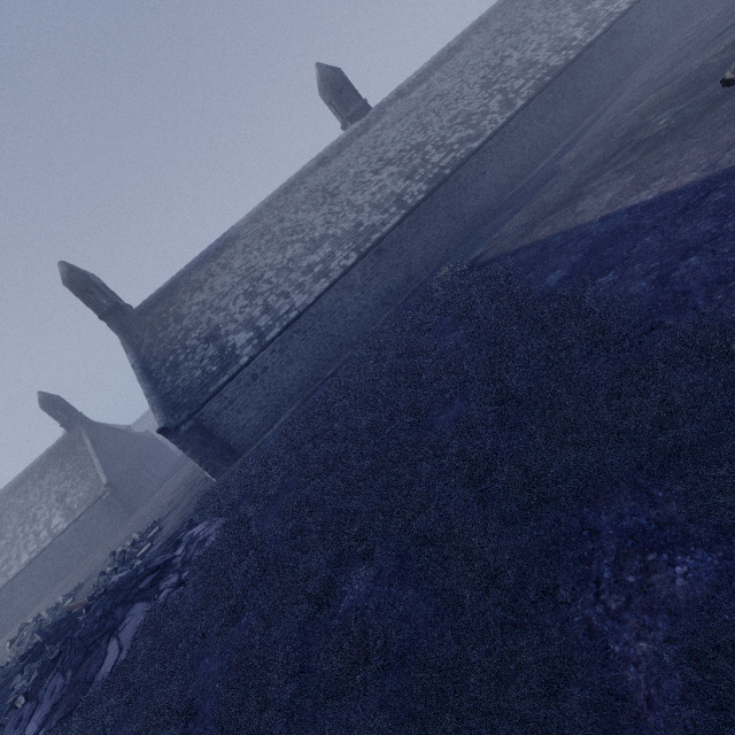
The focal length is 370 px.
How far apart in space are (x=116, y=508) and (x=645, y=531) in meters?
36.3

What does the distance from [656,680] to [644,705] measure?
0.15 metres

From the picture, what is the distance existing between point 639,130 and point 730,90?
2.96 meters

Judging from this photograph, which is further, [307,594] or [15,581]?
[15,581]

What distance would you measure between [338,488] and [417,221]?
1555 cm

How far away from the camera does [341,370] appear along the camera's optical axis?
13648mm

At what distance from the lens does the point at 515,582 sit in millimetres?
2873

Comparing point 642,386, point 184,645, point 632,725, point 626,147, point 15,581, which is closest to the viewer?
point 632,725

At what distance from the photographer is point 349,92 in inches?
916

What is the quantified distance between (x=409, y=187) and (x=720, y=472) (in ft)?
62.1

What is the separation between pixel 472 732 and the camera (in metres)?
2.36

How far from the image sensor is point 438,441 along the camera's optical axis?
5.27 metres

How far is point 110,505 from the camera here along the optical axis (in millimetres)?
29453

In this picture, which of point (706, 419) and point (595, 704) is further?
point (706, 419)

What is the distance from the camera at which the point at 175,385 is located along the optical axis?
667 inches

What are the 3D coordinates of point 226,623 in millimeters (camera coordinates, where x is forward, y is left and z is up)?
(5863, 2245, -4077)

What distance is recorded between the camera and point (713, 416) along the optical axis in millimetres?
2947

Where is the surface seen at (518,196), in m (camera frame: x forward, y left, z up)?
(16.94, -6.96, 7.86)

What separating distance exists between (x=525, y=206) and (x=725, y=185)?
31.2 ft

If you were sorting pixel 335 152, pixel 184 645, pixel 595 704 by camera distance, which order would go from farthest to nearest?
pixel 335 152 > pixel 184 645 > pixel 595 704

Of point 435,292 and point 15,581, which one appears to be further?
point 15,581

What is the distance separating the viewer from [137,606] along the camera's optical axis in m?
9.10

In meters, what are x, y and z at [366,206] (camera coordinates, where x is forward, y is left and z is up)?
(18.95, 0.03, 8.32)
